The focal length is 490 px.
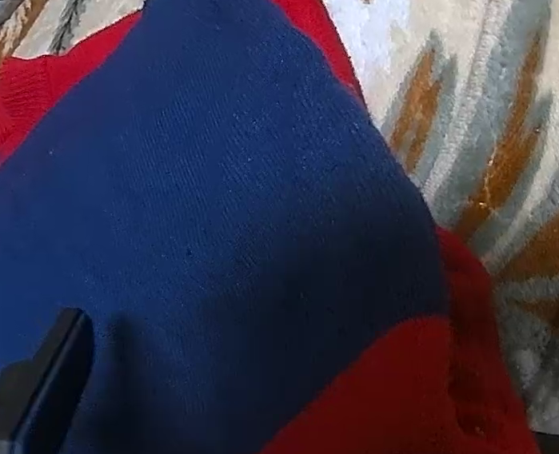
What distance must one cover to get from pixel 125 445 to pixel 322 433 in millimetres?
59

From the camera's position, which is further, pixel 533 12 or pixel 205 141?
pixel 205 141

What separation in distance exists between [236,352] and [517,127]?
0.09m

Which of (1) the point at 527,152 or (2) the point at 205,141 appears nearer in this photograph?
(1) the point at 527,152

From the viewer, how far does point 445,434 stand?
81mm

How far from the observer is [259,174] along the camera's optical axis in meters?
0.13

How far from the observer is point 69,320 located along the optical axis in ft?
0.34

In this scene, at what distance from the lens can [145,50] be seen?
187mm

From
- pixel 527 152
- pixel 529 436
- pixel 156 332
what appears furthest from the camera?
pixel 156 332

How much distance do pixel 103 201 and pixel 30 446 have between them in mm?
104

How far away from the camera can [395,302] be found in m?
0.10

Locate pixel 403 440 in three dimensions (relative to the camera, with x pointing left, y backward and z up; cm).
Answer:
(-2.4, -8.5, -4.1)

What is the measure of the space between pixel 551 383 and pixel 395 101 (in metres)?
0.09

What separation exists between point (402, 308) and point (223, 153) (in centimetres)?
6.8

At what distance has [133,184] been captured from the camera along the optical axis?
0.515 ft

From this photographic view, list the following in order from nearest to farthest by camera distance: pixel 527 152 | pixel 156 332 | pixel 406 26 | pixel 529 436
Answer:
pixel 529 436
pixel 527 152
pixel 156 332
pixel 406 26

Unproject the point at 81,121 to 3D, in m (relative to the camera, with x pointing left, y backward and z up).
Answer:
(0.086, -0.198, 0.045)

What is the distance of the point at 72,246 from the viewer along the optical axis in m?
0.16

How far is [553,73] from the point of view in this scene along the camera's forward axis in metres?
0.11

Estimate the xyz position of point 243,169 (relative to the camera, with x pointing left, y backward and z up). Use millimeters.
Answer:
(10, -133, 16)

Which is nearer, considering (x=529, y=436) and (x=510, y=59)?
(x=529, y=436)

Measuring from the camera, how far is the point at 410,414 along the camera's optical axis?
8.7 centimetres

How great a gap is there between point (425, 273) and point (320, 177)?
36 millimetres
